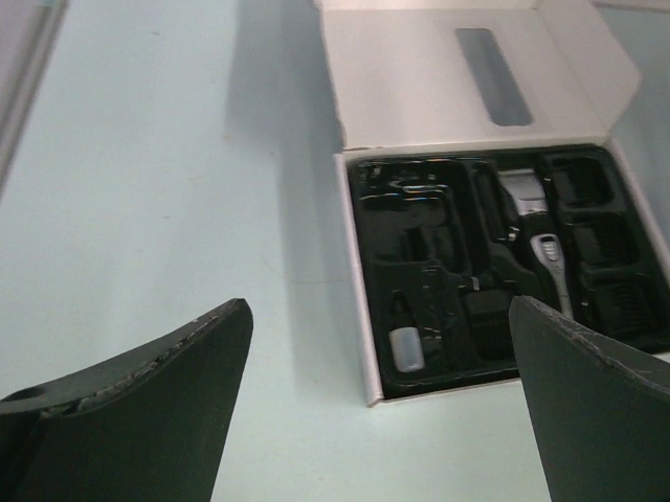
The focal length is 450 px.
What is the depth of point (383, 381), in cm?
31.9
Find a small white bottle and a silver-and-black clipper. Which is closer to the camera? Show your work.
Small white bottle: pixel (405, 348), depth ≈ 33.3 cm
Silver-and-black clipper: pixel (540, 225), depth ≈ 39.6 cm
Comparison: 33.3 < 39.6
Answer: small white bottle
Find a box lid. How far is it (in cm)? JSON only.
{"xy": [408, 84], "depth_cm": 43.9}
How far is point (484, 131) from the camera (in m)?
0.416
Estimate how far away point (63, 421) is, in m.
0.063
